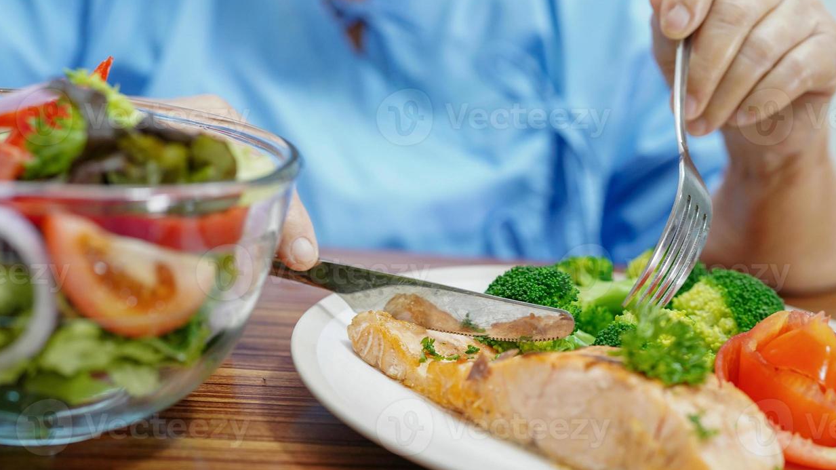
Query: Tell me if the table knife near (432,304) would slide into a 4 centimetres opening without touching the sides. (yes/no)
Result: yes
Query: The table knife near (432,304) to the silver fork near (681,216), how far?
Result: 13.7 centimetres
